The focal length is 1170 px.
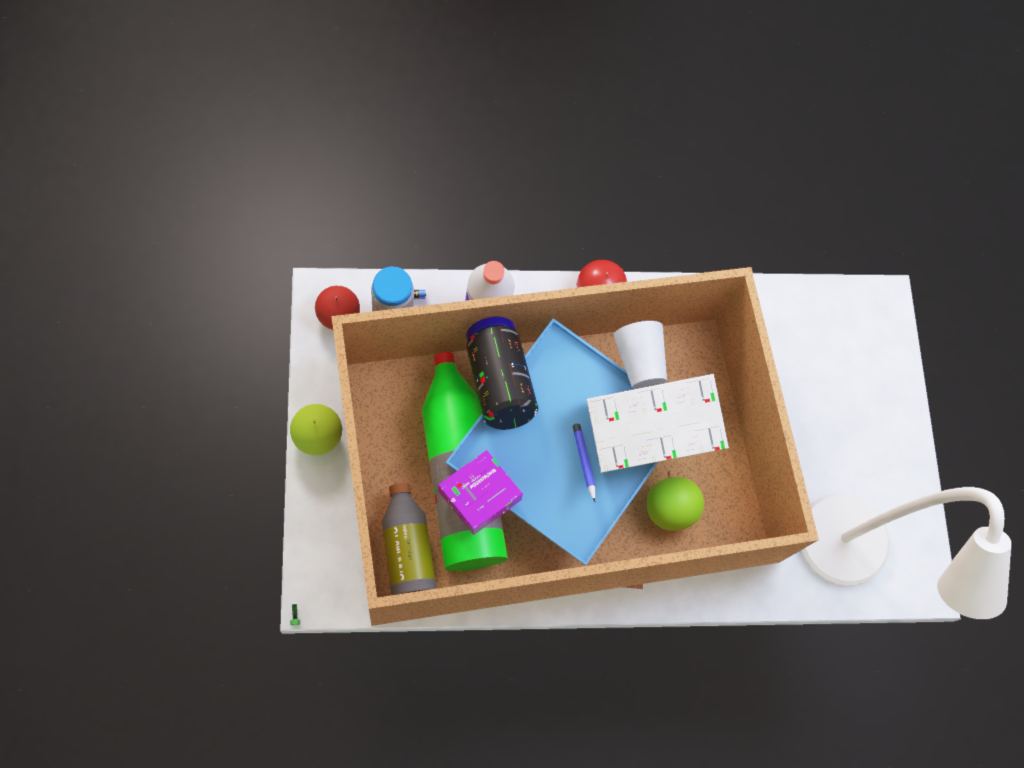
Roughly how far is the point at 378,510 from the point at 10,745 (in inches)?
39.05

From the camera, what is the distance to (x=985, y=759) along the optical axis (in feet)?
7.556

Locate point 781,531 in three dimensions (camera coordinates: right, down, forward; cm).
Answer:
(38.2, 20.9, 165.4)

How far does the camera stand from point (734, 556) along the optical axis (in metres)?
1.568

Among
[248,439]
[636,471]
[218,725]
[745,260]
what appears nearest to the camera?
[636,471]

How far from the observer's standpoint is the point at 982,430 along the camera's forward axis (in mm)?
2531

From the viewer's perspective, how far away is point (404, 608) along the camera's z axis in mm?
1519

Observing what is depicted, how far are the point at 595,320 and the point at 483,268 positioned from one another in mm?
193

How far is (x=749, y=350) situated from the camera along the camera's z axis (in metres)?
1.690

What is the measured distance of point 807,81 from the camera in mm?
2781

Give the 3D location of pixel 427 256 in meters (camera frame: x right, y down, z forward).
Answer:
(-0.184, -0.278, 2.542)

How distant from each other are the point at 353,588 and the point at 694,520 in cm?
49.2

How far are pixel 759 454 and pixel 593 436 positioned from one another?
25.7cm

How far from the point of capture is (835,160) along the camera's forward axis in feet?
8.915

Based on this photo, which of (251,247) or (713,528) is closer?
(713,528)

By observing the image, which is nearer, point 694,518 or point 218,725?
point 694,518

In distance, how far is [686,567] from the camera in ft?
5.227

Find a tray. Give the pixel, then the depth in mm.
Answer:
(554, 448), 1633 mm
